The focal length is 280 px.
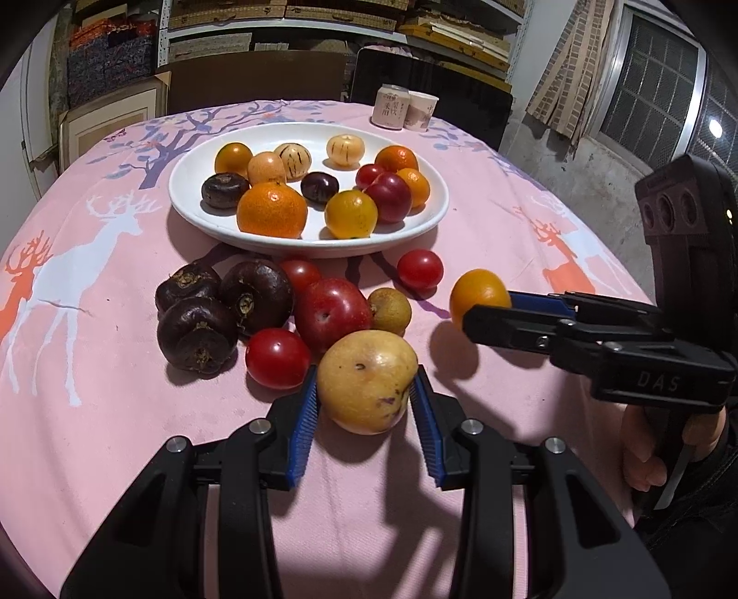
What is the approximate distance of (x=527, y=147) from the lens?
52.89 inches

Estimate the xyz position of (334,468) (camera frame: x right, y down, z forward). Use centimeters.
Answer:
(-1.4, 7.4, 11.1)

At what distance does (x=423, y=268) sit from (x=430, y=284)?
0.040 feet

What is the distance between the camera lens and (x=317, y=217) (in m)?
0.218

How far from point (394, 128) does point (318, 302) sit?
1.638 ft

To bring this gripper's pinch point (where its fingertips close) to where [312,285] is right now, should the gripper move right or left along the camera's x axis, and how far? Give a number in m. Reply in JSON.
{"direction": "left", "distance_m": 0.025}

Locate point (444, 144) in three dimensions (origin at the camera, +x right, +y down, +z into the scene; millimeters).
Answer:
(153, -307, 469)

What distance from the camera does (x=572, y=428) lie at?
0.138 metres

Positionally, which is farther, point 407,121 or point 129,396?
point 407,121

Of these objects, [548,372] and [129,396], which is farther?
[548,372]

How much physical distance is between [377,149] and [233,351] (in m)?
0.284

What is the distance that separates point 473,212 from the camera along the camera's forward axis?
294mm

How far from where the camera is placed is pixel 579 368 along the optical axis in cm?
8.3

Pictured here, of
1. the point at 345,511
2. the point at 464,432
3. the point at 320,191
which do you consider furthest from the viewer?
the point at 320,191

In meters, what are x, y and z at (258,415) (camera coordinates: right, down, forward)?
(-0.050, 0.053, 0.120)

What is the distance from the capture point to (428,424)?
84 mm

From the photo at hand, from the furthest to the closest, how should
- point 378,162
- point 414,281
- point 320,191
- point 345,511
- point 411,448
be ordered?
point 378,162 > point 320,191 > point 414,281 > point 411,448 > point 345,511

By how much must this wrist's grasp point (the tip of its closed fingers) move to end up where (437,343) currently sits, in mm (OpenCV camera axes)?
(44, -10, 37)

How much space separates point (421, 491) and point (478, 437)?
0.063m

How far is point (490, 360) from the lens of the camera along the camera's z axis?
0.166m

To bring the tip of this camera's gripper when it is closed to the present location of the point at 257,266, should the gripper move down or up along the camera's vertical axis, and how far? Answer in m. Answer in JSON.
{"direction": "up", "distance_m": 0.054}

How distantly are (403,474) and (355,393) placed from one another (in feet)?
0.186

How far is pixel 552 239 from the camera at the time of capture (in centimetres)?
30.7

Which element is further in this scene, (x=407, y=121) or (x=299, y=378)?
(x=407, y=121)

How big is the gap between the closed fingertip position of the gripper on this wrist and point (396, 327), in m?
0.035

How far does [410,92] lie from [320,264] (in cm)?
51.4

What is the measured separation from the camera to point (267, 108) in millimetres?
457
